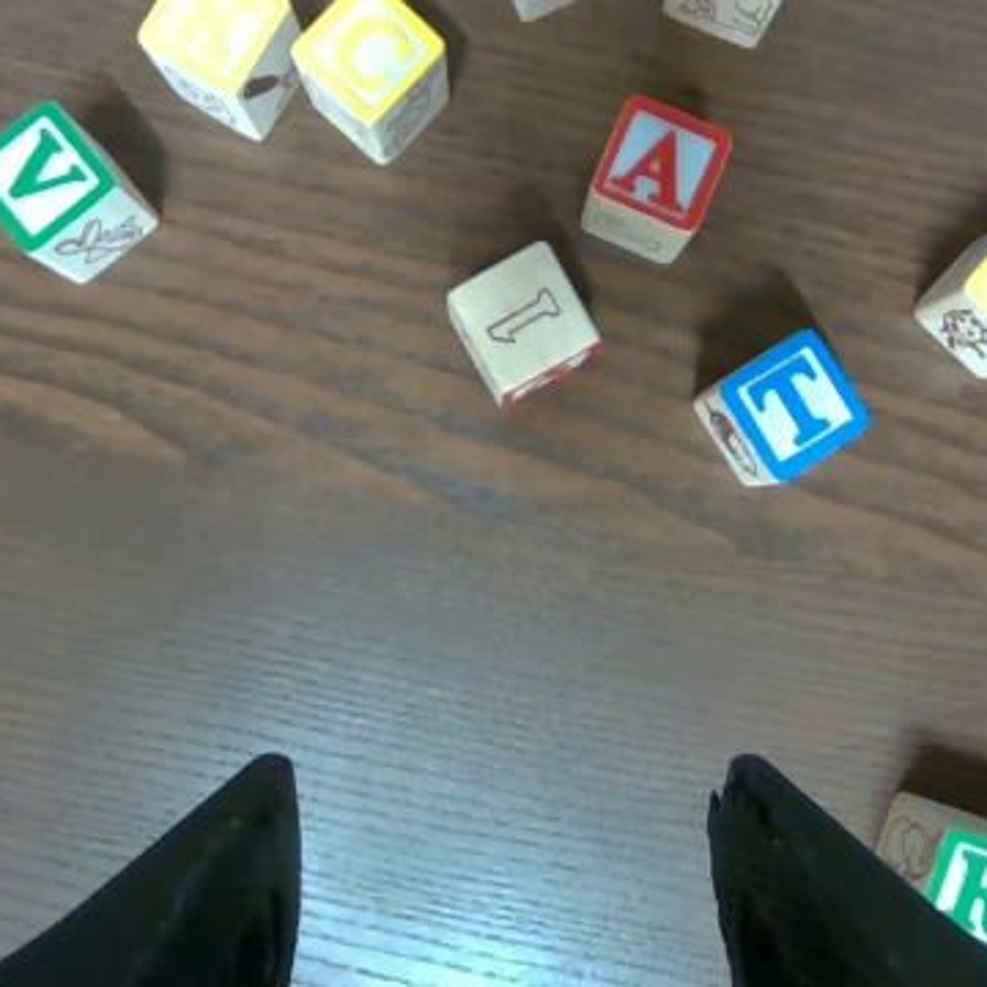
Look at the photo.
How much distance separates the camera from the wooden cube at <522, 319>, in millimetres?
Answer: Around 226 millimetres
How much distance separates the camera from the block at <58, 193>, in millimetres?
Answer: Around 226 millimetres
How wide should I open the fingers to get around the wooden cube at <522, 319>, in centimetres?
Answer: Around 3.1 centimetres
